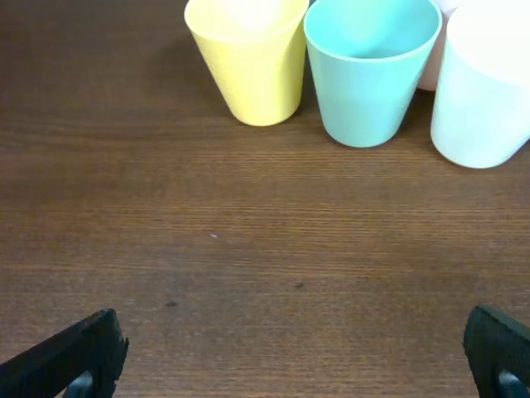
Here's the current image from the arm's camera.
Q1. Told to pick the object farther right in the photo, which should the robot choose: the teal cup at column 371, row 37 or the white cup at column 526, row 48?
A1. The white cup.

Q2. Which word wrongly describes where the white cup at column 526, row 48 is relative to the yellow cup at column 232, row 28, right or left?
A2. Left.

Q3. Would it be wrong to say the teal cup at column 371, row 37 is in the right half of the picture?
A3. No.

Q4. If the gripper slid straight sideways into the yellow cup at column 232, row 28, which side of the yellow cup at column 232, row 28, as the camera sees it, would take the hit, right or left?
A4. Right.

